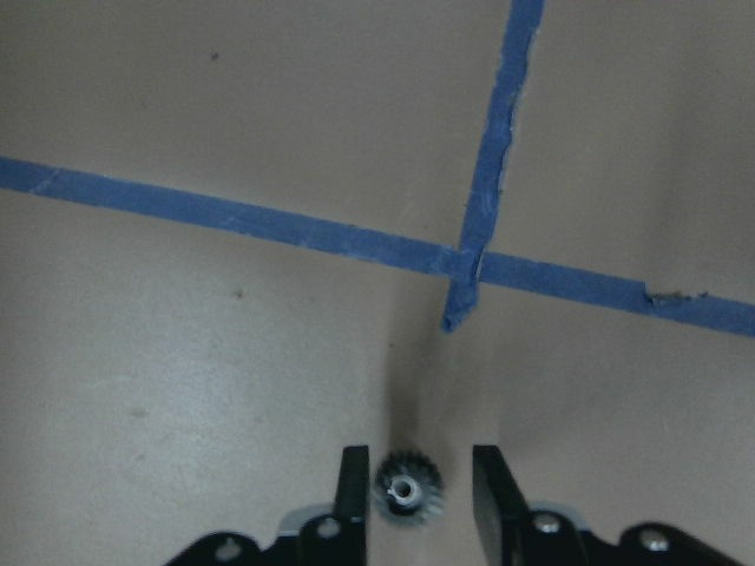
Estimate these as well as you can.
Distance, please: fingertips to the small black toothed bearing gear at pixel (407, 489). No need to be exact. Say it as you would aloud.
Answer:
twenty millimetres
